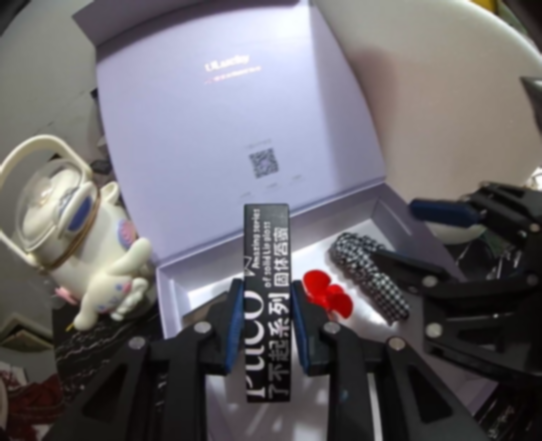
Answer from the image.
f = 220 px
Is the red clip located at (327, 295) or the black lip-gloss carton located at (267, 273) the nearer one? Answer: The black lip-gloss carton.
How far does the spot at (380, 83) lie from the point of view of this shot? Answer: 14.6 centimetres.
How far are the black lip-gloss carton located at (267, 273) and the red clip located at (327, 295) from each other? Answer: 6.6 centimetres.
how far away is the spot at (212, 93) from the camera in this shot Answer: 14.1 centimetres.
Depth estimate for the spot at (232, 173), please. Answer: 15.6 centimetres.
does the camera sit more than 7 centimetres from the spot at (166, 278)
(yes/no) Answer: Yes.
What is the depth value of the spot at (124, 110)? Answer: 12.7 centimetres.
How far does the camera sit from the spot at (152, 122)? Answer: 13.5 centimetres.
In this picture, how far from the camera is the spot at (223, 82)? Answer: 14.1 centimetres.
